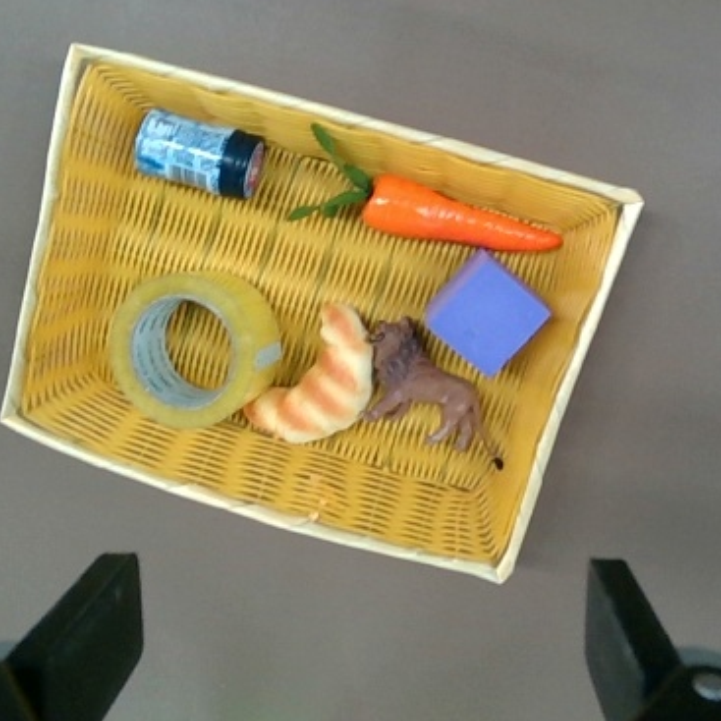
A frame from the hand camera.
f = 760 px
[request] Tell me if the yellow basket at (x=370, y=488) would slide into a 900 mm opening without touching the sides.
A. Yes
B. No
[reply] A.
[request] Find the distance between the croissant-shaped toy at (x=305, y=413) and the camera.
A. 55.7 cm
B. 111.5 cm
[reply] A.
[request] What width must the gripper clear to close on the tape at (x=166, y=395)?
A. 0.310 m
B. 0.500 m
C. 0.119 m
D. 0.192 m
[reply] C.
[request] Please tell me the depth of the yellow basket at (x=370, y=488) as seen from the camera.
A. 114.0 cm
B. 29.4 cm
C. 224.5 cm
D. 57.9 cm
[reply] D.
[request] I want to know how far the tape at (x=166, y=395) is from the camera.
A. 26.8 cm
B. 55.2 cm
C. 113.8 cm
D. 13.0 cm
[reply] B.
